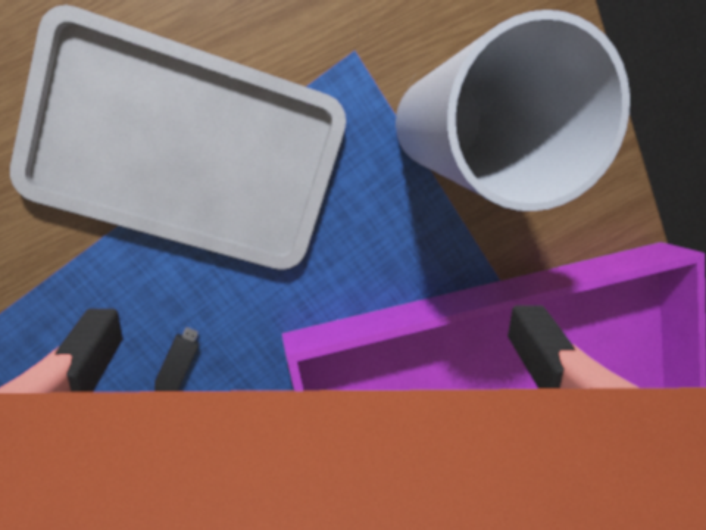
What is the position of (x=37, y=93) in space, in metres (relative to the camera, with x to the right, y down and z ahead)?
(-0.161, -0.087, 0.267)

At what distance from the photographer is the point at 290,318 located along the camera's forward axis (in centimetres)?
33.3

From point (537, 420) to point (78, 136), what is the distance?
0.283m

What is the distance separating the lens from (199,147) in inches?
11.67

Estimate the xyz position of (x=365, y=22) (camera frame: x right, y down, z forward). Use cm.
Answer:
(0.7, -13.5, 30.4)

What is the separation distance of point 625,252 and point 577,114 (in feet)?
0.502

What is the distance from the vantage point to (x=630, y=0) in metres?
1.237

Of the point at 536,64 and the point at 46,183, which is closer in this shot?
the point at 536,64

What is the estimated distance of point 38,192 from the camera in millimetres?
277

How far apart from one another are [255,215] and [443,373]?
0.159 m

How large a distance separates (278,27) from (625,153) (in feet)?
0.746

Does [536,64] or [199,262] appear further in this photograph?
[199,262]

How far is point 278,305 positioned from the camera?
1.080ft

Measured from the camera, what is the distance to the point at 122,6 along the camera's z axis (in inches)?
10.91

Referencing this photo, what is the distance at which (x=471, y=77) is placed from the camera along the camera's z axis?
29.9 cm

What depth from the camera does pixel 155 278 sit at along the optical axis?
0.311m

